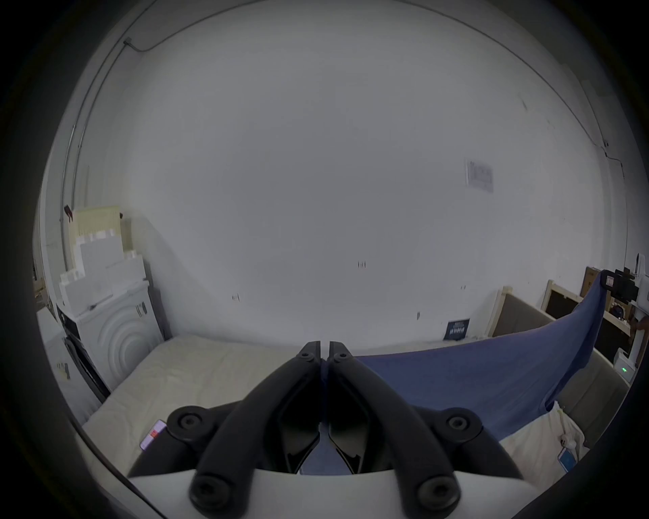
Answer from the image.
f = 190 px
checking depth order, the spot at x=223, y=240 or the spot at x=398, y=409 nearer the camera?
[A] the spot at x=223, y=240
[B] the spot at x=398, y=409
-> [B] the spot at x=398, y=409
Which of these is closer to the viewer: the spot at x=487, y=323 or the spot at x=369, y=175?
[A] the spot at x=369, y=175
[B] the spot at x=487, y=323
-> [A] the spot at x=369, y=175
Range to the spot at x=203, y=308?
[A] 1623 mm
[B] 968 mm
-> [B] 968 mm
I'd like the distance from the camera to the spot at x=369, y=342.
[A] 1571 mm
[B] 975 mm
-> [B] 975 mm
